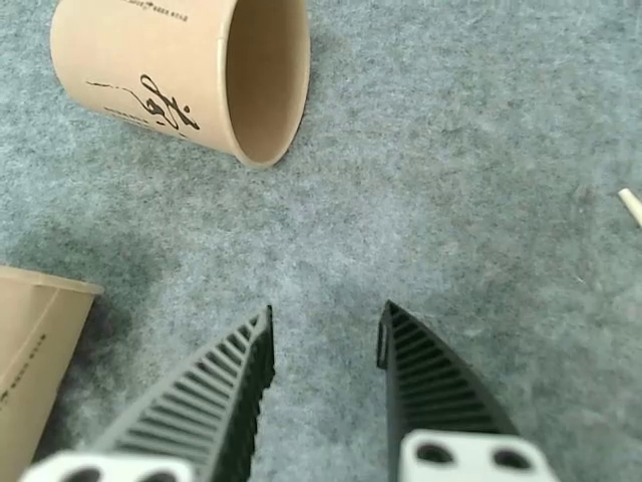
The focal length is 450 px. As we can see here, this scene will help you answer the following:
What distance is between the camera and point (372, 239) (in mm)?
186

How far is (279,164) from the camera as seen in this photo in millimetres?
201

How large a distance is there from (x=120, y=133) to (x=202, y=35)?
0.297 ft

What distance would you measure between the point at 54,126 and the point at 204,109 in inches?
4.26

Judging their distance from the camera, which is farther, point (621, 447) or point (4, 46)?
point (4, 46)

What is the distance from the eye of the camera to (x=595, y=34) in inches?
8.26

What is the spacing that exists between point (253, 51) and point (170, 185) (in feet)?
0.232

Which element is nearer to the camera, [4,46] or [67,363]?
[67,363]

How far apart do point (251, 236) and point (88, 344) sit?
77mm

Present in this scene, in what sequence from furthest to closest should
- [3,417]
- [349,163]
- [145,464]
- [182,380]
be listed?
[349,163], [3,417], [182,380], [145,464]

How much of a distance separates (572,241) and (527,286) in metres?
0.027

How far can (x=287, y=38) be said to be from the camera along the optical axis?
7.72 inches

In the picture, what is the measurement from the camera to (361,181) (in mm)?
195

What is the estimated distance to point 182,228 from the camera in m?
0.194

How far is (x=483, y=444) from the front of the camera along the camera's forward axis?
70 mm

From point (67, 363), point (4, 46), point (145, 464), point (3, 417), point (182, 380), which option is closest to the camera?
point (145, 464)

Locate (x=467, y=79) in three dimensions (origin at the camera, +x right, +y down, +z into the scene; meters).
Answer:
(0.067, -0.074, 0.207)

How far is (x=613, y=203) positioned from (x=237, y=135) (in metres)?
0.155

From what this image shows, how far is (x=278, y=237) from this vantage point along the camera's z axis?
18.9cm

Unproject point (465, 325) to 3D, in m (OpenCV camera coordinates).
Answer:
(0.055, 0.032, 0.171)

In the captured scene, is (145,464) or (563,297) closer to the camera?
(145,464)

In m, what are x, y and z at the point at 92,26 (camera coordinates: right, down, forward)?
(-0.081, -0.076, 0.161)

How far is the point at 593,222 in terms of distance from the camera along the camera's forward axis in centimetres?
18.1
